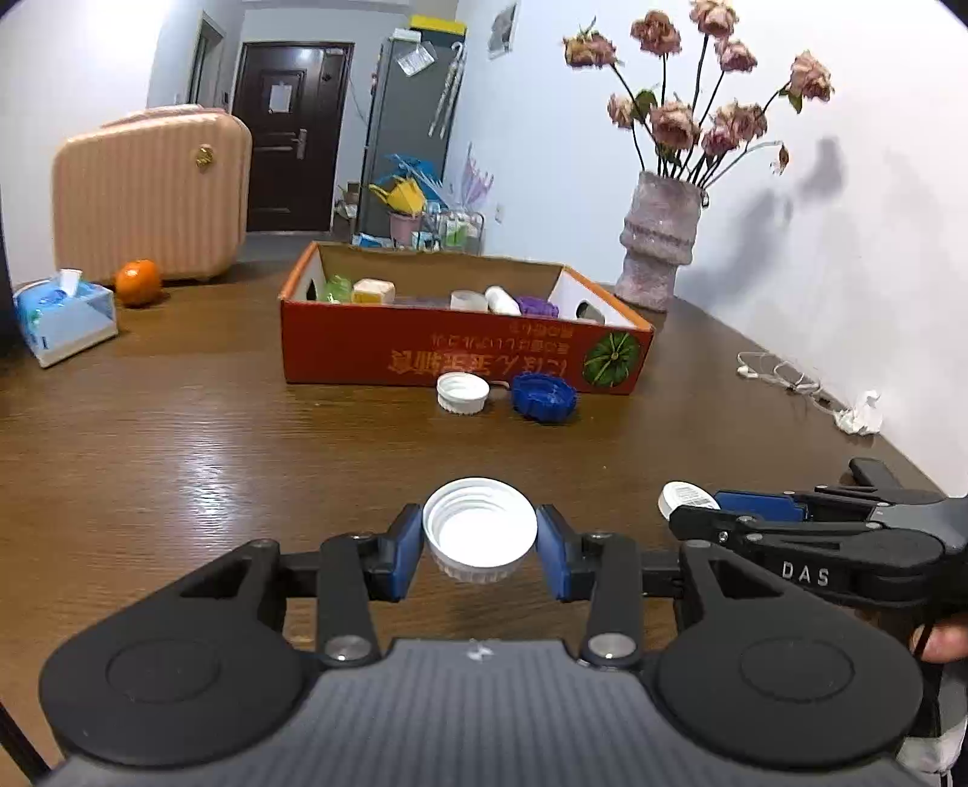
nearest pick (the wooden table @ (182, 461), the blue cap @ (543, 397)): the wooden table
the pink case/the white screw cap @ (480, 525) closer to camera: the white screw cap
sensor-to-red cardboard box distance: 14.3 inches
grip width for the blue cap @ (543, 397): 2.2 inches
